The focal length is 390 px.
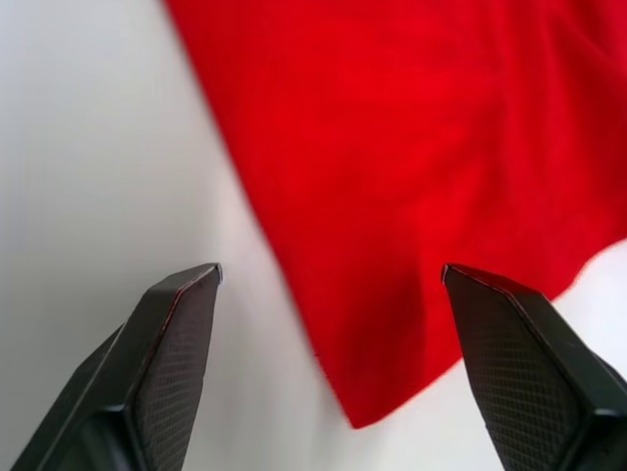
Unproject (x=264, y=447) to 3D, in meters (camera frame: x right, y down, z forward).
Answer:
(-0.013, 0.055, 0.102)

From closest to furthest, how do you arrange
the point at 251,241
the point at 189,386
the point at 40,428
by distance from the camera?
the point at 40,428, the point at 189,386, the point at 251,241

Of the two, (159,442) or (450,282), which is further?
(450,282)

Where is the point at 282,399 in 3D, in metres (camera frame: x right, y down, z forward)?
(-0.008, 0.043, 0.104)

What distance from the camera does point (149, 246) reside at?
0.093m

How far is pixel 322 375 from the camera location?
11.2cm

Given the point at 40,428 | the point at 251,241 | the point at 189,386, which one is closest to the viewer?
the point at 40,428

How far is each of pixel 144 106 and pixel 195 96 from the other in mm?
12

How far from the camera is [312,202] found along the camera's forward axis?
107mm

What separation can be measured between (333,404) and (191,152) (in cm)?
7.7

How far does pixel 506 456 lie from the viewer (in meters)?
0.073

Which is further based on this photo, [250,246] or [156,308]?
[250,246]

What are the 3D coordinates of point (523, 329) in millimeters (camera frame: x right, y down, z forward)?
(36, 16, 67)

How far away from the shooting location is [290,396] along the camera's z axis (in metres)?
0.105

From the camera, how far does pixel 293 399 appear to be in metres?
0.105

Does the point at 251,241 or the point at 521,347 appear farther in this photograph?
the point at 251,241

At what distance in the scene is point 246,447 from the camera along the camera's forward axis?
0.100 m

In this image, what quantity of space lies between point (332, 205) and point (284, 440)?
0.207 feet

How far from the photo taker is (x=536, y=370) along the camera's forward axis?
0.063 meters

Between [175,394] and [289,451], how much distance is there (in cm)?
4.7

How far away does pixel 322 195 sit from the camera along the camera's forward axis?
0.346ft

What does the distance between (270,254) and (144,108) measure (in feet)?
0.152
